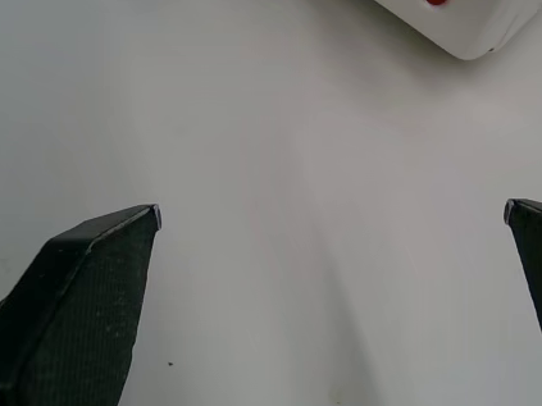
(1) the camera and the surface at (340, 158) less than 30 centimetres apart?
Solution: yes
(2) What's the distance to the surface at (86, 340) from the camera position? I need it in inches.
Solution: I'd say 2.8 inches.
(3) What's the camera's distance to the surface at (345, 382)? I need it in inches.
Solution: Roughly 5.9 inches.
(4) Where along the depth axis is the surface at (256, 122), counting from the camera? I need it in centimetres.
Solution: Maybe 19.5 centimetres.
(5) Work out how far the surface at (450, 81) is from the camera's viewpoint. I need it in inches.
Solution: Maybe 8.3 inches.
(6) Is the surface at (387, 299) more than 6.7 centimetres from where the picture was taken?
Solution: yes
